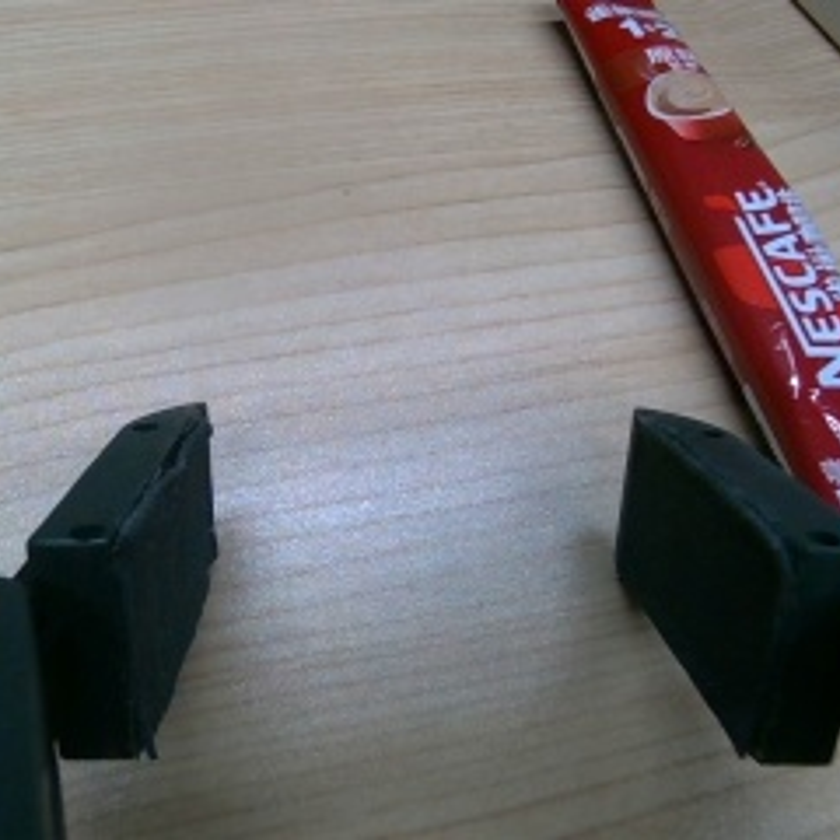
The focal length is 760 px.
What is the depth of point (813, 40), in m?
0.172
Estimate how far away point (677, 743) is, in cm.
9.7
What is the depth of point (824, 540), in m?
0.064
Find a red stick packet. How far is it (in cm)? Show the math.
Pixel: (771, 288)
Endpoints: (713, 324), (835, 263)
Apparent span = √((835 − 713)² + (324 − 263)²) = 136 px
Physical span ≈ 2.1 cm
Distance = focal length × physical span / apparent span = 760 × 2.1 / 136 = 11.7 cm
